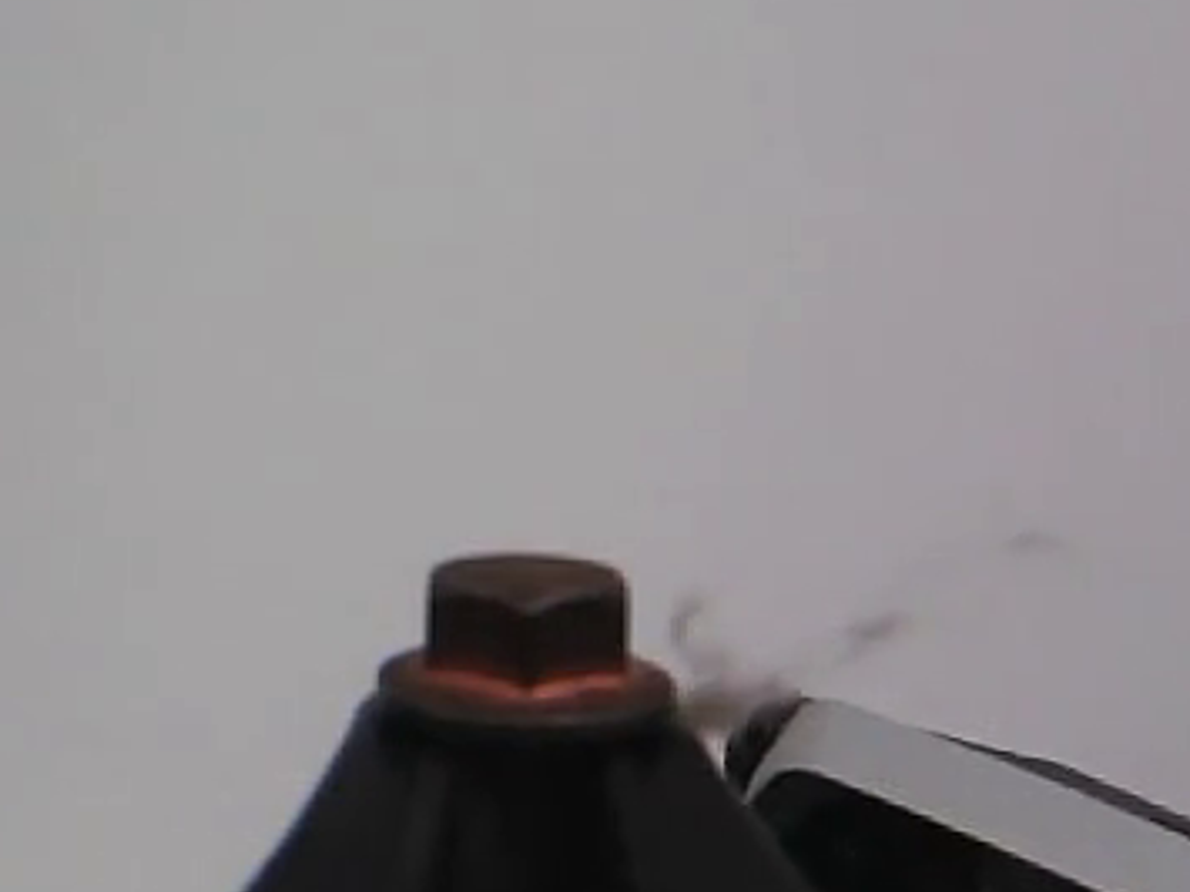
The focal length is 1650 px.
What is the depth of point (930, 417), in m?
0.579
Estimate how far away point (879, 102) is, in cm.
56.5
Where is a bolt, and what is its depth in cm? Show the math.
Position in the image: (521, 625)
Edges: (427, 620), (628, 620)
Size in pixels = 628 - 427 = 201 px
True size: about 1.3 cm
Distance = focal length * true size / size in pixels = 1650 * 1.3 / 201 = 10.7 cm
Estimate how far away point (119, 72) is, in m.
0.628
